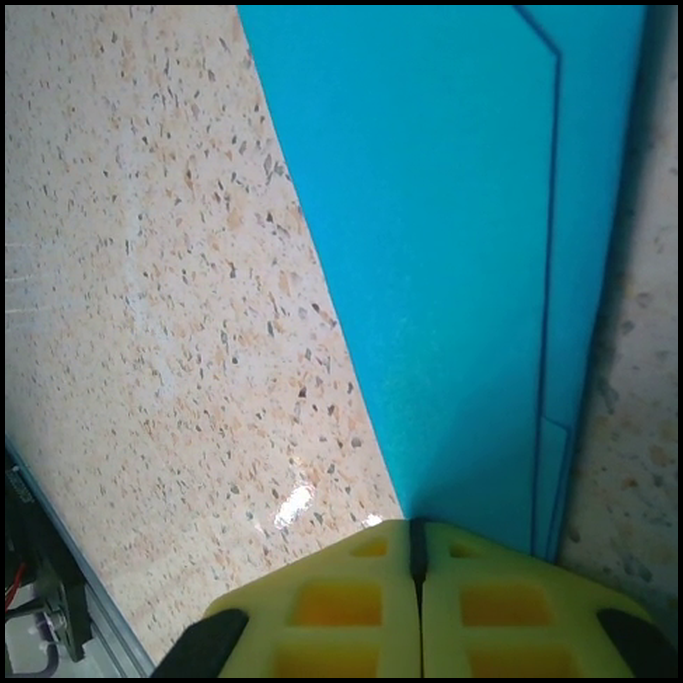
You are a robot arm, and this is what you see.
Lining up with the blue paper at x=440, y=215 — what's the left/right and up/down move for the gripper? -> 0.1 in to the right; 2.2 in up.
